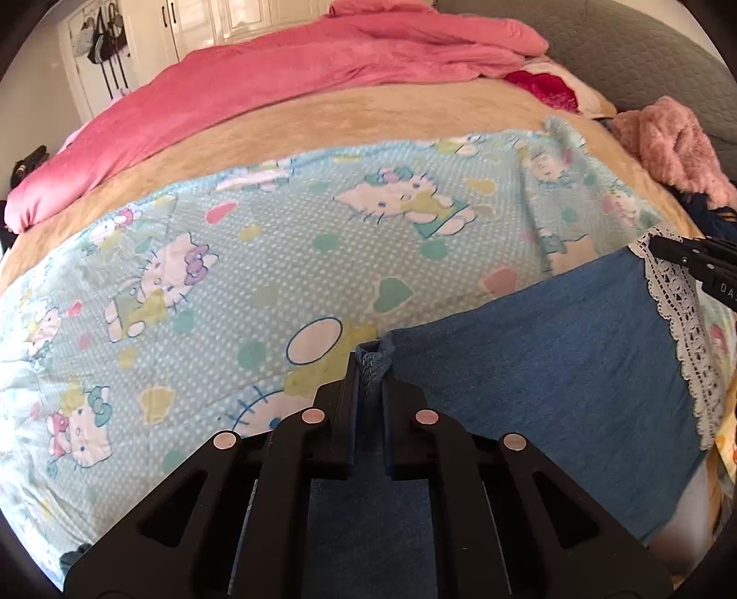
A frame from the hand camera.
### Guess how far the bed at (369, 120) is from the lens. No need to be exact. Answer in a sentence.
The range from the camera to the bed at (369, 120) is 368mm.

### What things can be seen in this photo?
A bed with a pink cover, a cartoon-cat sheet, blue fabric with lace trim, a fluffy pink item, white cupboard doors, hanging bags and dark grippers are in view.

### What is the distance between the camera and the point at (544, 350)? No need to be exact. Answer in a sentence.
The distance from the camera to the point at (544, 350) is 130mm.

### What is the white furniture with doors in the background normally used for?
It is normally used for storing clothes and other belongings.

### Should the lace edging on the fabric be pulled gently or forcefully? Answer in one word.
Gently

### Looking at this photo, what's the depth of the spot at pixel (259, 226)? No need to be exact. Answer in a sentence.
Relative to the camera, the spot at pixel (259, 226) sits at a depth of 228mm.

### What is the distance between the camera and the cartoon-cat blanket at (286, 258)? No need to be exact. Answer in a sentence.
From the lens, the cartoon-cat blanket at (286, 258) is about 207mm away.

